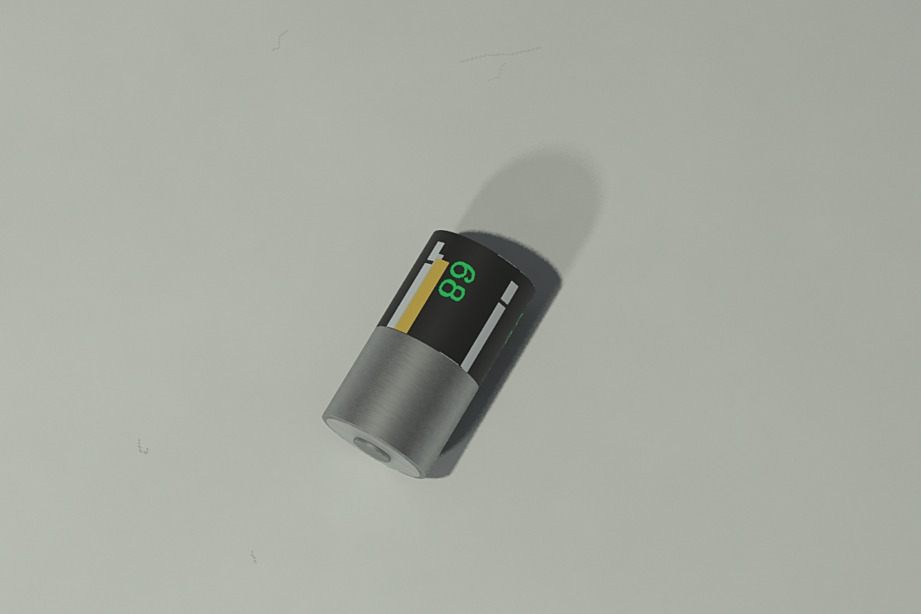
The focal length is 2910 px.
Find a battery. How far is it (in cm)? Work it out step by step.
Pixel: (429, 353)
Edges: (368, 455), (491, 250)
Apparent size = sqrt((491 - 368)^2 + (455 - 250)^2) = 239 px
Real size ≈ 6.5 cm
Distance from the camera = focal length * real size / apparent size = 2910 * 6.5 / 239 = 79.1 cm
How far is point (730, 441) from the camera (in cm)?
81.3
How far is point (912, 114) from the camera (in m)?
0.837
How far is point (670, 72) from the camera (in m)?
0.840
